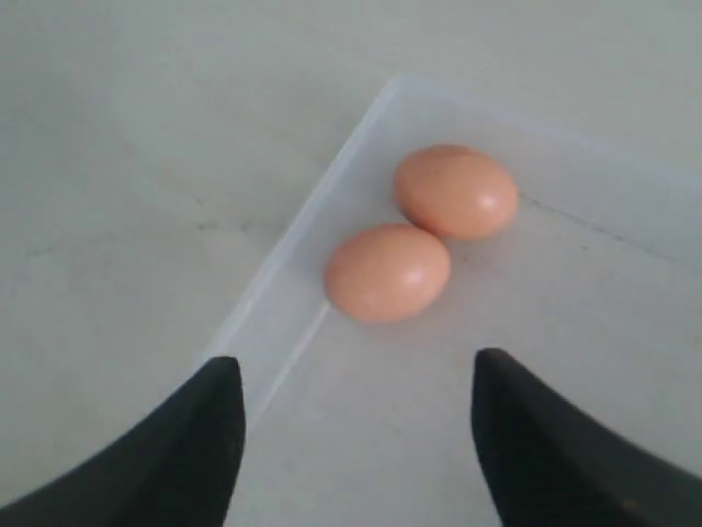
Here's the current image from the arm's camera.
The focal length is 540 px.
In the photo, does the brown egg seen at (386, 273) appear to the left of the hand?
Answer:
Nope.
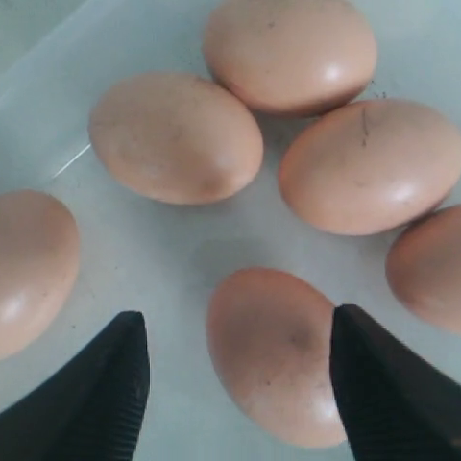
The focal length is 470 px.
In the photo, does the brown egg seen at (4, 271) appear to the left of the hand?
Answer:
Yep.
